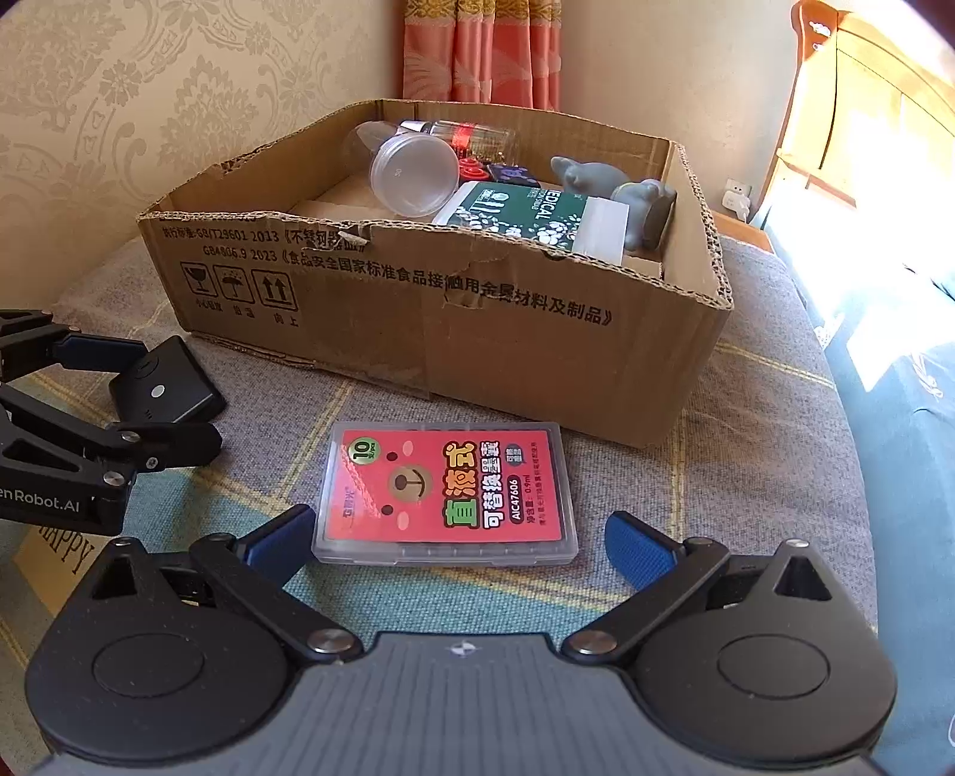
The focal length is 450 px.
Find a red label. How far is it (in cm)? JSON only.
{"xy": [399, 486], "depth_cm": 15.1}
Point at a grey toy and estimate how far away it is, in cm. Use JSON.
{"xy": [648, 200], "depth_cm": 21.5}
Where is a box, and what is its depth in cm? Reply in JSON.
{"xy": [512, 324], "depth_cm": 14.2}
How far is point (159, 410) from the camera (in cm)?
17.2
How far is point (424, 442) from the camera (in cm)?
16.3
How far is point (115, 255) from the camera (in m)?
0.27
